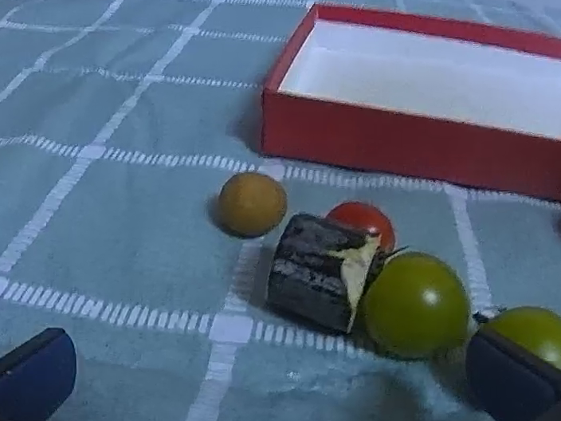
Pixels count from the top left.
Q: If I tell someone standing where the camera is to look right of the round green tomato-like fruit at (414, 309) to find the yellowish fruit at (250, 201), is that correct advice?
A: No
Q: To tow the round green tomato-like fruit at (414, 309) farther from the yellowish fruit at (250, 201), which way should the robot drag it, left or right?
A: Right
